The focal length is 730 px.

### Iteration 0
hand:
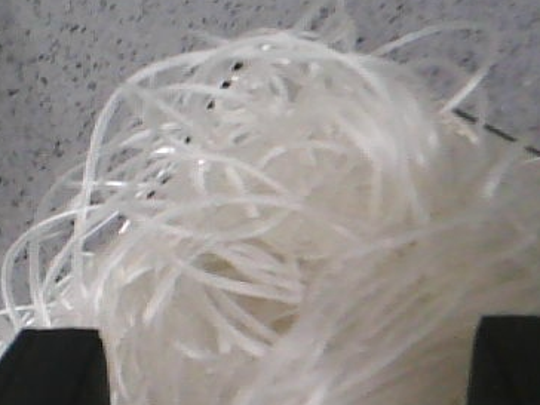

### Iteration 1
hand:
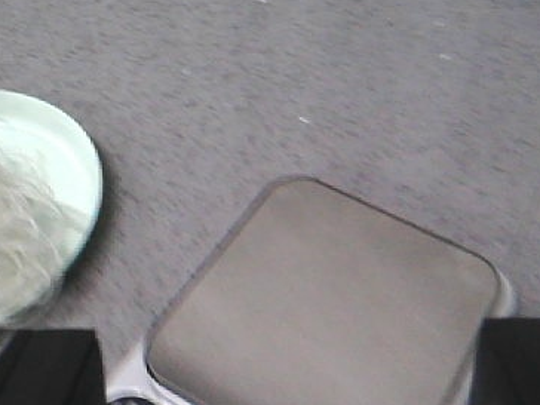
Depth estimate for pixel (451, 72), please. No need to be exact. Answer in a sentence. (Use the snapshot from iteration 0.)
I'd estimate 25 centimetres.
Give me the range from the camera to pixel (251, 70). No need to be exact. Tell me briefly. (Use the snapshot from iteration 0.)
About 22 centimetres from the camera.
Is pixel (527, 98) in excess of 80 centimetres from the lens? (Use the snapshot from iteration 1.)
nope
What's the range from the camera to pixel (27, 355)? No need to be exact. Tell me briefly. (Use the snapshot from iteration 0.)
About 10 centimetres.
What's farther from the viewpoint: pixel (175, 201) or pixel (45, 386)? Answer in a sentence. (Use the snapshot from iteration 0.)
I think pixel (175, 201).
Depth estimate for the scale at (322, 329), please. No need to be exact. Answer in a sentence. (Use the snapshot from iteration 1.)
The scale at (322, 329) sits about 35 centimetres away.
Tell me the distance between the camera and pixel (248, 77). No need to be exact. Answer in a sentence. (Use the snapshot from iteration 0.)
It's 22 centimetres away.
